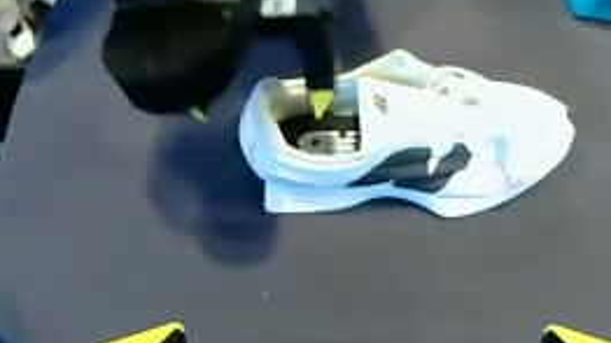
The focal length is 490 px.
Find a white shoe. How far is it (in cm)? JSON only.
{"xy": [409, 145], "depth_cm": 35.2}
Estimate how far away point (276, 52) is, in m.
0.489
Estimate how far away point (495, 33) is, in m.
0.520
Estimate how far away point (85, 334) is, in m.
0.358
